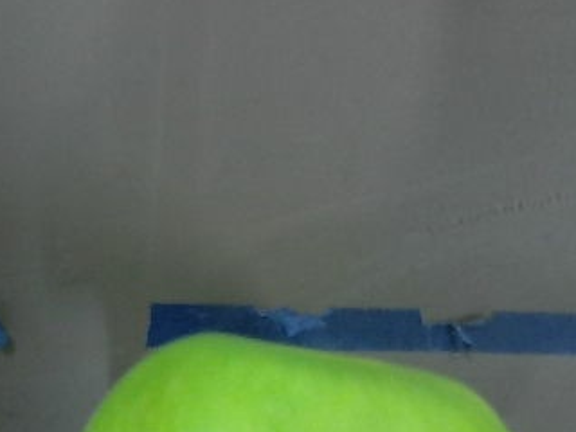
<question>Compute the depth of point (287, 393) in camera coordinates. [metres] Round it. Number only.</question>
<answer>0.16</answer>
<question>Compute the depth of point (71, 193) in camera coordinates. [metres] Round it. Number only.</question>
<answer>0.16</answer>
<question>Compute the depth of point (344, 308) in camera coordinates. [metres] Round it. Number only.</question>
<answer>0.18</answer>
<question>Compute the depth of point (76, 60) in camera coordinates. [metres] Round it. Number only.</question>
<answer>0.16</answer>
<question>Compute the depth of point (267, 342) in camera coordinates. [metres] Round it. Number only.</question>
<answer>0.18</answer>
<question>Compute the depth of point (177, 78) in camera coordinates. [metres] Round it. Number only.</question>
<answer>0.16</answer>
